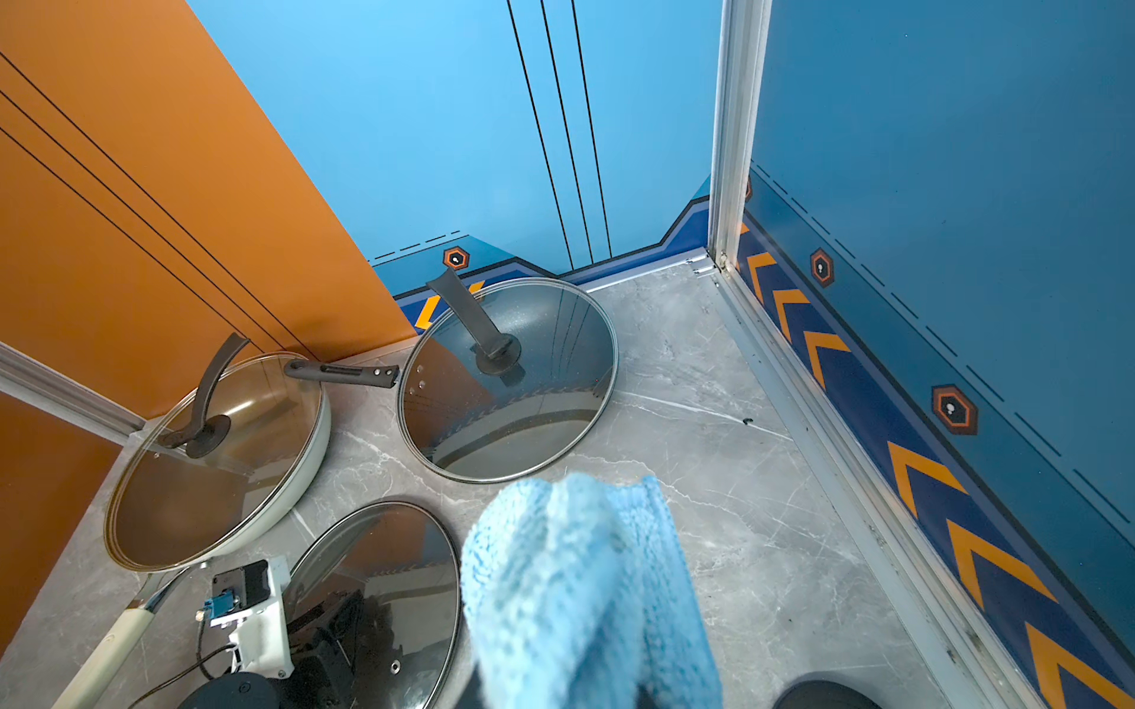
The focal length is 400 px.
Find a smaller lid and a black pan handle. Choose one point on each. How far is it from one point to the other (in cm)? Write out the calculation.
Smaller lid: at (183, 500), depth: about 58.8 cm
Black pan handle: at (380, 375), depth: about 58.1 cm
Difference across the image: about 34.3 cm
Depth difference = 58.8 - 58.1 = 0.7 cm
Distance = sqrt(difference across the image^2 + depth difference^2) = sqrt(34.3^2 + 0.7^2) = 34.3 cm
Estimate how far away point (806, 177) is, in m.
0.48
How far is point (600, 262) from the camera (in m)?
0.73
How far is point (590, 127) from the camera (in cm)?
56.6
